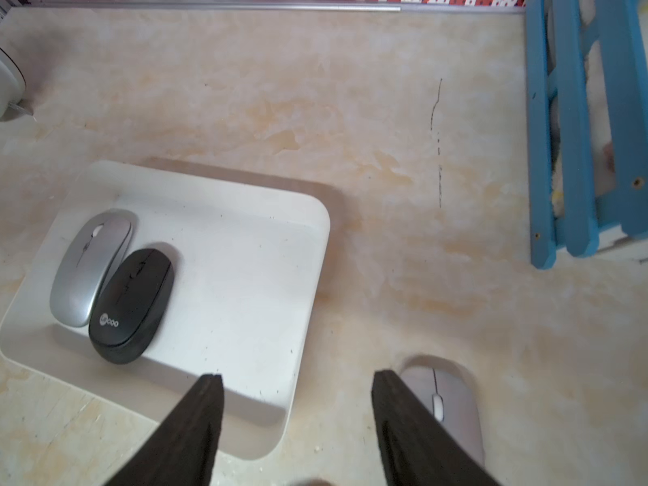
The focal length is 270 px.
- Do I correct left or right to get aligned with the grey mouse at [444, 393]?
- right
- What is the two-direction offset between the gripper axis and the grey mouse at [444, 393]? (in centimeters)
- right: 10.7 centimeters / down: 9.0 centimeters
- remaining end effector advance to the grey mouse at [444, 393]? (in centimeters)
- around 6.6 centimeters
